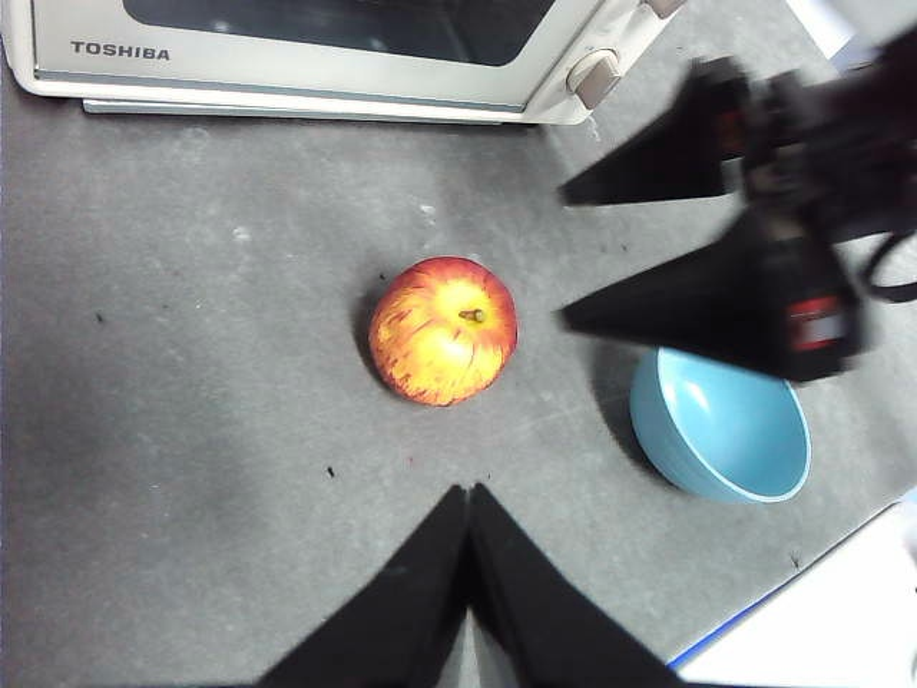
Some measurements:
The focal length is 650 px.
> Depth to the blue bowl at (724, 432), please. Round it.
0.44m
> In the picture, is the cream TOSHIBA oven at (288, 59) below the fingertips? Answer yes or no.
No
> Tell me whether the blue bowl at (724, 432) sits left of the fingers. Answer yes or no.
No
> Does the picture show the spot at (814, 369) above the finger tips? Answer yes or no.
Yes
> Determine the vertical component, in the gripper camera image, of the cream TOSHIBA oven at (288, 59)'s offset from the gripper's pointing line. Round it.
0.09m up
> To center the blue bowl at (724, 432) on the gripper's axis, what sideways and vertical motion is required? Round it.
0.17m right, 0.14m down
